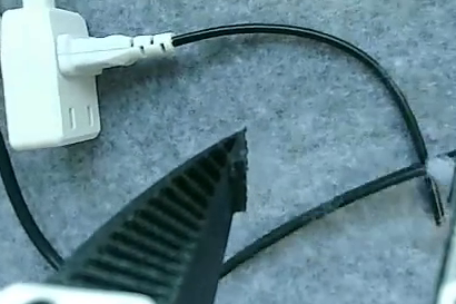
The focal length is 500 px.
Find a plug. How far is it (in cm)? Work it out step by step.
Position in the image: (110, 48)
Opposite edges: (57, 55), (172, 53)
Size in the image = √((172 - 57)² + (55 - 53)²) = 115 px
Actual size ≈ 3.9 cm
Distance = focal length × actual size / size in the image = 500 × 3.9 / 115 = 17.0 cm
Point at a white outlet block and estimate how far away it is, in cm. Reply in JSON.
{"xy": [47, 78], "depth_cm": 17.3}
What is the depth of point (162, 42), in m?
0.18
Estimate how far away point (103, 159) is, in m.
0.20
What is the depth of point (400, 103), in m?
0.17
